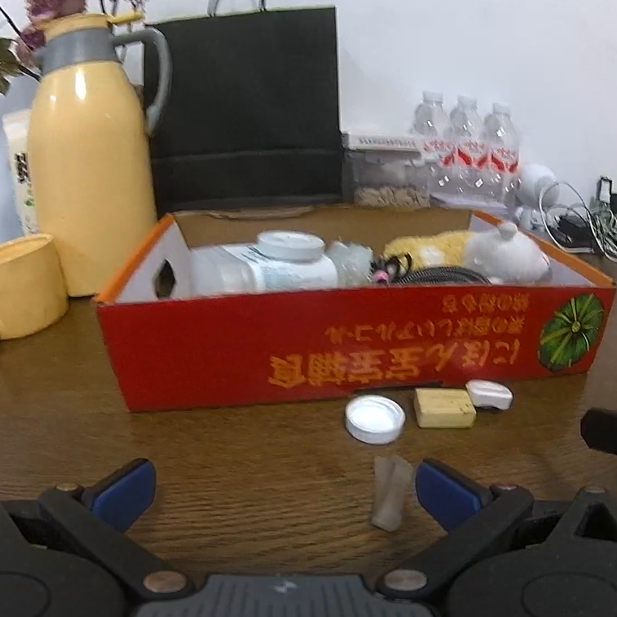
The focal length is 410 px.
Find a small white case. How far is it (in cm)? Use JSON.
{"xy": [490, 394], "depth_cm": 21.0}
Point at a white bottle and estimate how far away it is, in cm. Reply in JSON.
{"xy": [268, 266], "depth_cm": 22.7}
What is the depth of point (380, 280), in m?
0.287
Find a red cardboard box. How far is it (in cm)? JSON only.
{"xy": [345, 346], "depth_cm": 21.4}
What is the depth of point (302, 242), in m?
0.243
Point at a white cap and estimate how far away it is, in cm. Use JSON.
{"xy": [375, 420], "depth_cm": 20.5}
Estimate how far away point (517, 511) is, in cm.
7.8
